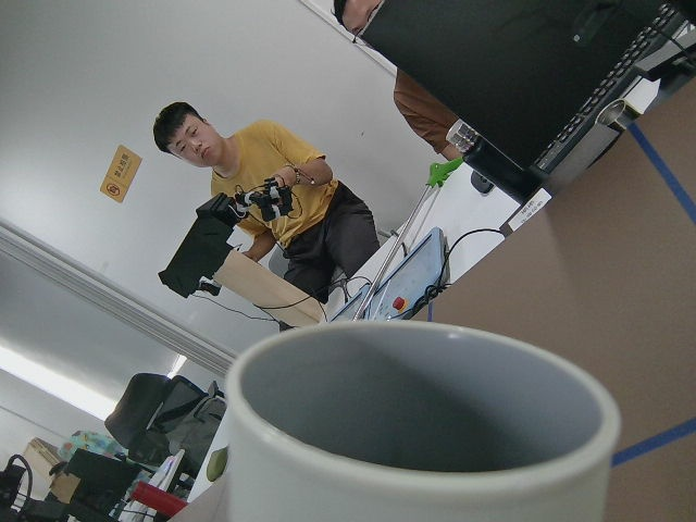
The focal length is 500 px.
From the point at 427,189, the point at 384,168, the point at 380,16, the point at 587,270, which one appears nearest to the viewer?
the point at 587,270

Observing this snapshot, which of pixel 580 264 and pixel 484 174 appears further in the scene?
pixel 484 174

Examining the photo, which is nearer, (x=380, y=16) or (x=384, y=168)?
(x=380, y=16)

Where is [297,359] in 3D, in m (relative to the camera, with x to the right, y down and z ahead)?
(-0.014, 0.027, 0.137)

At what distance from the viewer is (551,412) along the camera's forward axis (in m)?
0.124

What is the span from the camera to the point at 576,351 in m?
0.512

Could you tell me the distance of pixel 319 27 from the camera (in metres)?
2.451

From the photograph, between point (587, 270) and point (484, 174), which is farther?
point (484, 174)

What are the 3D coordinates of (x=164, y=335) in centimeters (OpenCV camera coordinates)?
(-36.3, 15.0, 98.9)

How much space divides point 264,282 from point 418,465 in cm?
165.1

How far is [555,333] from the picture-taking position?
556 mm

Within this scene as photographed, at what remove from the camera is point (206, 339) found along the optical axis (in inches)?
39.52

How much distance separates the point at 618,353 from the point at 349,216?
157.6 centimetres

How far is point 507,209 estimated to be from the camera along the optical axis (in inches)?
41.30

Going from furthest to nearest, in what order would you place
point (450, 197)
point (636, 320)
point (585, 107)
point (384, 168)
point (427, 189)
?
point (384, 168), point (427, 189), point (450, 197), point (585, 107), point (636, 320)

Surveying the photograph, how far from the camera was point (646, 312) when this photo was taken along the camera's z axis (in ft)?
1.526

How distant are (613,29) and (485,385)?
0.731m

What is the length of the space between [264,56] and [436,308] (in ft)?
6.972

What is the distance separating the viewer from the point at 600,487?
3.64 inches

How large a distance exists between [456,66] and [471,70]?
0.022 metres

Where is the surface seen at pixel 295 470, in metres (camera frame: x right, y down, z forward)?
(-0.009, 0.035, 0.084)

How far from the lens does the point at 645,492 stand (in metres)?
0.373

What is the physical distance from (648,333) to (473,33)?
1.464ft
